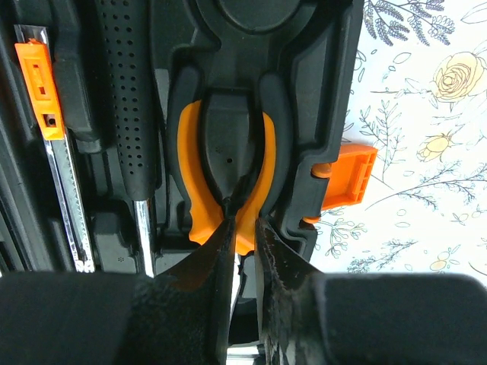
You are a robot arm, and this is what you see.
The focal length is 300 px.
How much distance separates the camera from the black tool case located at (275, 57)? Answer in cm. 13.6
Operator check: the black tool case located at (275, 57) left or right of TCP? right
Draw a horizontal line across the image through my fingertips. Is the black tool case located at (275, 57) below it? no
